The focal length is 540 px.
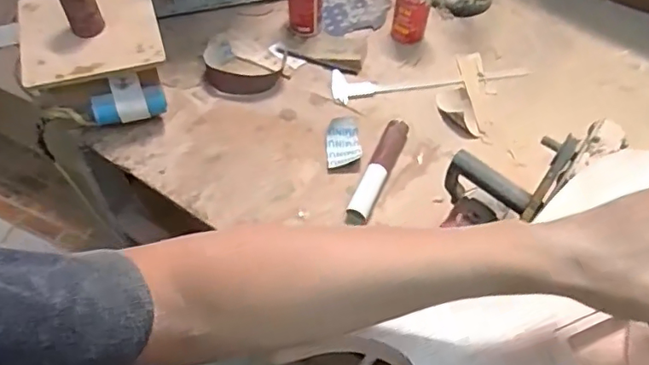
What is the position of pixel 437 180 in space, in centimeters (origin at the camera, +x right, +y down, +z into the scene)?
(17.8, -0.4, 84.5)

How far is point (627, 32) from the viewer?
107.9cm

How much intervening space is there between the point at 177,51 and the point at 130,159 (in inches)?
10.31

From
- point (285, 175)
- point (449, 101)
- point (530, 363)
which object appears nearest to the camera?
point (530, 363)

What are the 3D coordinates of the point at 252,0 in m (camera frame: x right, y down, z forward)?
(-0.145, -0.364, 1.058)

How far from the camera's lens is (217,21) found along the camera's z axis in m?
1.034

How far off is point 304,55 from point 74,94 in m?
0.394

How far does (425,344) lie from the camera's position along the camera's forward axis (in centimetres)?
40.7

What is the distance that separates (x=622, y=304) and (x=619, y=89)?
0.795 m

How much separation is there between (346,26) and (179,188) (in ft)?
1.535

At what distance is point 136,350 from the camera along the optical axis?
0.301m

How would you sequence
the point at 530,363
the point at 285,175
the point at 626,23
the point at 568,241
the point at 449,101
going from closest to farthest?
the point at 568,241 → the point at 530,363 → the point at 285,175 → the point at 449,101 → the point at 626,23

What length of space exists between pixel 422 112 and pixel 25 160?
1382mm

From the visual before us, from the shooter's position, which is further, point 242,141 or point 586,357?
point 242,141

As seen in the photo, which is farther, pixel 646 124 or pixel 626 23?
pixel 626 23

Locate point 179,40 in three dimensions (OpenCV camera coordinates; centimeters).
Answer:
(-27.6, -27.1, 101.9)

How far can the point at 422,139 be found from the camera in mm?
910

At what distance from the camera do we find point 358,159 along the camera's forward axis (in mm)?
859

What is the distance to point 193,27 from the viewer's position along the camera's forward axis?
103.3 cm

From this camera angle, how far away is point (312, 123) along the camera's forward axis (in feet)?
2.998

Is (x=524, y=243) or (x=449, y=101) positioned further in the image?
(x=449, y=101)

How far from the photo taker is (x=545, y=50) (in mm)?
1034

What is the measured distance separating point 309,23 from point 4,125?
1163mm
